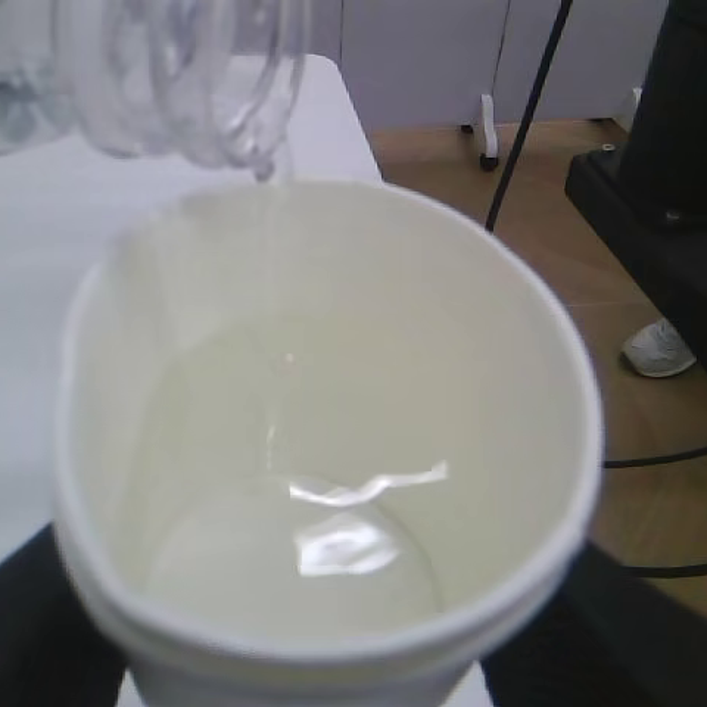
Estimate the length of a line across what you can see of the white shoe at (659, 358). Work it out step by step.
Real span ~ 10.6 cm
Endpoints: (640, 330), (672, 376)
Span in pixels = sqrt((672 - 640)**2 + (376 - 330)**2) = 56 px
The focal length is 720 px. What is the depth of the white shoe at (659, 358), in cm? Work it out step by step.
Distance from the camera = focal length * real span / span in pixels = 720 * 10.6 / 56 = 136.3 cm
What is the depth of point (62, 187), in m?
0.453
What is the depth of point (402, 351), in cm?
12.3
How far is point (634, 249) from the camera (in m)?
0.365
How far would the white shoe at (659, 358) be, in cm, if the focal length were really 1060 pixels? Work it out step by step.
Distance from the camera = focal length * real span / span in pixels = 1060 * 10.6 / 56 = 200.6 cm
